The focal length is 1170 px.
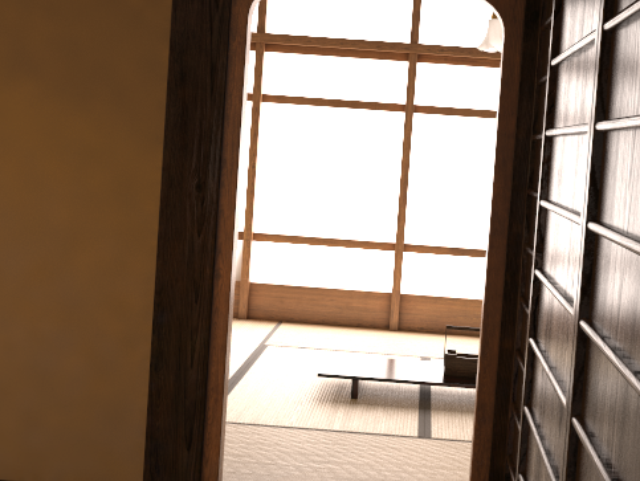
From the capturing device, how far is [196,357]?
4.33 m

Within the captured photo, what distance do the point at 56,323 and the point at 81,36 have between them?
1049mm

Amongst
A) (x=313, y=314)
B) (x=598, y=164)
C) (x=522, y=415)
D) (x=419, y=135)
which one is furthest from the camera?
(x=419, y=135)

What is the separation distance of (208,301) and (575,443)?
2217 millimetres

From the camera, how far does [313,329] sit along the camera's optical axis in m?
8.32

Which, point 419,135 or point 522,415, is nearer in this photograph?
point 522,415

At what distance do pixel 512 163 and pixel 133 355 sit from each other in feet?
5.07

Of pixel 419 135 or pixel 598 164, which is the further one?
pixel 419 135

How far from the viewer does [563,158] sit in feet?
9.41

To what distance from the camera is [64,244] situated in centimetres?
435

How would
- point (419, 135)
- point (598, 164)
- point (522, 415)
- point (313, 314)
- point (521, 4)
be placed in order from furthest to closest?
point (419, 135), point (313, 314), point (521, 4), point (522, 415), point (598, 164)

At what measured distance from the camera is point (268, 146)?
12581 millimetres

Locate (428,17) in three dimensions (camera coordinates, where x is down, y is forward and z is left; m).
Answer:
(-2.40, 12.54, -1.17)

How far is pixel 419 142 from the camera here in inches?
494

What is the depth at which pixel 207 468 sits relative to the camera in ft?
14.3

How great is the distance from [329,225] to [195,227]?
27.3ft

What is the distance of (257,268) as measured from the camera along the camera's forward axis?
41.4 feet

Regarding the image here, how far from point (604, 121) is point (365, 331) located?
6.28 metres

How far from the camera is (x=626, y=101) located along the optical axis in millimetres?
2005

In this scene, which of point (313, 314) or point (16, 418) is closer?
point (16, 418)

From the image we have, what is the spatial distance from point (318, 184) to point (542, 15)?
8542 millimetres

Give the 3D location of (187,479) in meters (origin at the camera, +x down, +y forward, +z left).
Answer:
(0.87, 4.36, 0.48)

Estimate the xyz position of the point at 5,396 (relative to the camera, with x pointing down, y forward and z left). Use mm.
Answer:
(572, 4411, 1148)
